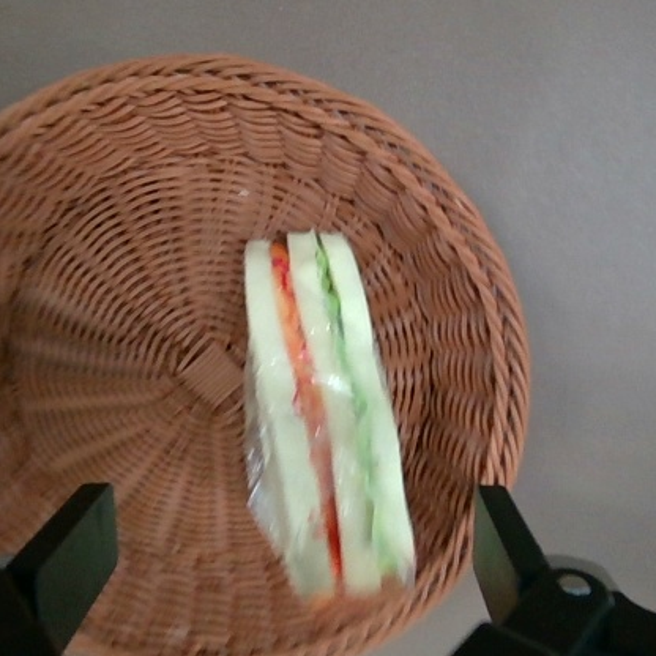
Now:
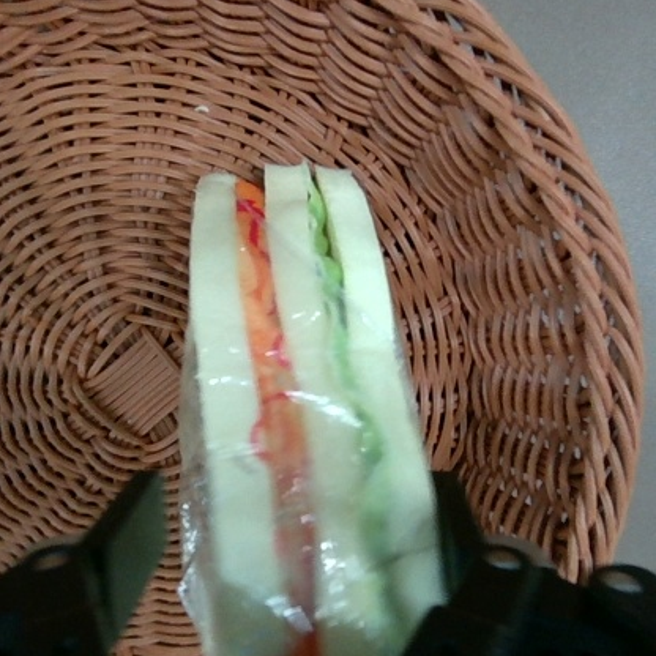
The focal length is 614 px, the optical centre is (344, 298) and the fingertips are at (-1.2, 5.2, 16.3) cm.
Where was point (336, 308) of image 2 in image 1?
[337, 325]
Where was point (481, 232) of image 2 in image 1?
[428, 268]
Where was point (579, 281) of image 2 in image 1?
[484, 304]
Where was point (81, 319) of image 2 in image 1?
[170, 335]
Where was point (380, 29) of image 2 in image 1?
[354, 152]
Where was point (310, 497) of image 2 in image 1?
[327, 435]
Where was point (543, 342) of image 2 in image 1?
[469, 340]
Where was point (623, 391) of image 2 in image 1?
[517, 370]
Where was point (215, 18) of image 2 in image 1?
[250, 140]
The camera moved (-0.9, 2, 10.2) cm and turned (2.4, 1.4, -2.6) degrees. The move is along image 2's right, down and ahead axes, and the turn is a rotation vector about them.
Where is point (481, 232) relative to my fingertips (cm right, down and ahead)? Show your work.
In image 1: (428, 268)
Lens distortion: small
Without the rotation = (428, 268) rotated by (-2.4, -1.4, 2.6) degrees = (413, 297)
Disparity in x = 413 − 481 = -68 px
Pixels from centre = 413 − 344 = 69 px
Depth = (focal length × move right − pixels from centre × move ahead) ÷ disparity = (614 × (-0.9) − 69 × 10.2) ÷ (-68) = (-552.6 − 703.8) ÷ (-68) = -1256.4 ÷ (-68) = 18.5 cm
Right of the camera = (x − centre x) × depth ÷ focal length = (481 − 344) × 18.5 ÷ 614 = 4.1 cm
Down from the camera = (y − centre y) × depth ÷ focal length = (232 − 298) × 18.5 ÷ 614 = -2.0 cm
From the fingertips = (right, down, depth) − fingertips = (4.1, -2.0, 18.5) − (-1.2, 5.2, 16.3) = (5.3, -7.2, 2.2) cm
Is that point where the fingertips would close? no
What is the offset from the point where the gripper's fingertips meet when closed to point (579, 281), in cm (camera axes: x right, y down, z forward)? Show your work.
In image 1: (484, 304)
Lens distortion: small
Without the rotation = (484, 304) rotated by (-2.4, -1.4, 2.6) degrees = (468, 336)
Disparity in x = 468 − 579 = -111 px
Pixels from centre = 468 − 344 = 124 px
Depth = (focal length × move right − pixels from centre × move ahead) ÷ disparity = (614 × (-0.9) − 124 × 10.2) ÷ (-111) = (-552.6 − 1264.8) ÷ (-111) = -1817.4 ÷ (-111) = 16.4 cm
Right of the camera = (x − centre x) × depth ÷ focal length = (579 − 344) × 16.4 ÷ 614 = 6.3 cm
Down from the camera = (y − centre y) × depth ÷ focal length = (281 − 298) × 16.4 ÷ 614 = -0.5 cm
From the fingertips = (right, down, depth) − fingertips = (6.3, -0.5, 16.4) − (-1.2, 5.2, 16.3) = (7.5, -5.7, 0.1) cm
Is that point where the fingertips would close? no
